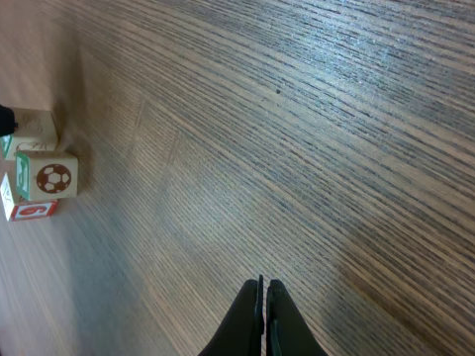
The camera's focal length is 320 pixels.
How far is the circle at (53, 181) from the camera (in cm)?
22.1
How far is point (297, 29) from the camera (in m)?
0.11
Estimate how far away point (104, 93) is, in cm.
19.8
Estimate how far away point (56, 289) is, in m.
0.27
